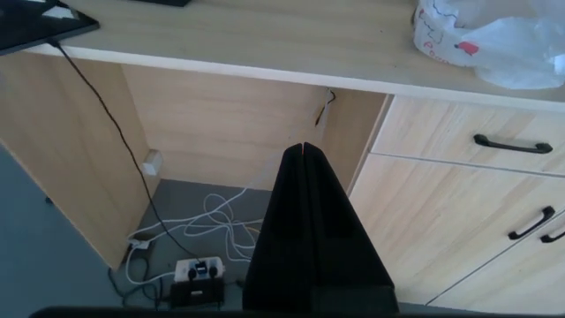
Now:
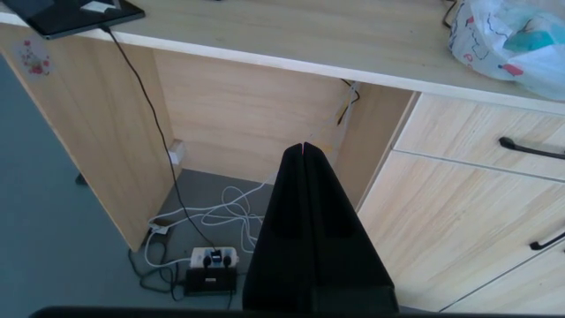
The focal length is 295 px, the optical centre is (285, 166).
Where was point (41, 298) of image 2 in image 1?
out of view
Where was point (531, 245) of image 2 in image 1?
[510, 235]
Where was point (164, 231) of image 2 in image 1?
[145, 246]
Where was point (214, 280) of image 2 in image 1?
[201, 293]
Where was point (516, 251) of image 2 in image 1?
[495, 241]
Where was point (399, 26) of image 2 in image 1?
[369, 26]
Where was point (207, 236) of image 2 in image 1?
[189, 248]
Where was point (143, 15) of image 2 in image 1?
[97, 26]
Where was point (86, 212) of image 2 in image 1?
[60, 232]
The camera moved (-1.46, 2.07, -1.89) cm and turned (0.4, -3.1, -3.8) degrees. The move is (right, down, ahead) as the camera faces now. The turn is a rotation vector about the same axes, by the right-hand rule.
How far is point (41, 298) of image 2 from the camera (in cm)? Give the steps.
Same point in image 1: out of view, so can't triangulate
Estimated depth ≈ 105.1 cm
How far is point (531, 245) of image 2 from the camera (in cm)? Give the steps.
Same point in image 1: (510, 235)
Lens distortion: small
With the camera's turn undone = (510, 235) rotated by (-0.4, 3.1, 3.8) degrees = (531, 256)
Disparity in y = 256 - 245 = 11 px
Pixels from centre = 256 - 166 = 90 px
Depth = (focal length · move down - pixels from centre · move ahead) / disparity = (295 · 2.07 - 90 · (-1.89)) / 11 = (610.65 - (-170.1)) / 11 = 780.75 / 11 = 71.0 cm
